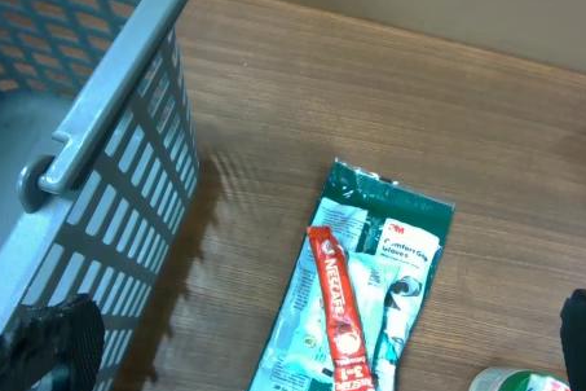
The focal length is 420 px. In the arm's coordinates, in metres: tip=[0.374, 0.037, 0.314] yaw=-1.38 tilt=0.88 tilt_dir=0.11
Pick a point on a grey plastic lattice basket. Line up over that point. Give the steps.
Grey plastic lattice basket: pixel (58, 134)
Spot straight below the gripper: (307, 344)
Offset right in the picture ≈ -0.105 m
Offset up in the picture ≈ 0.069 m
Picture right, in the arm's axes = (cos(yaw), sin(yaw)) = (cos(-1.38), sin(-1.38)) = (0.190, -0.982)
Picture up, in the arm's axes = (-sin(yaw), cos(yaw)) = (0.982, 0.190)
Move = offset right × picture right + offset up × picture up = -0.105 × (0.190, -0.982) + 0.069 × (0.982, 0.190) = (0.048, 0.116) m
Goal = tip + move = (0.374, 0.037) + (0.048, 0.116) = (0.422, 0.153) m
Length of the move = √(0.048² + 0.116²) = 0.126 m
Lined up before the move (within 0.02 m)? 0.126 ≥ 0.02, so no
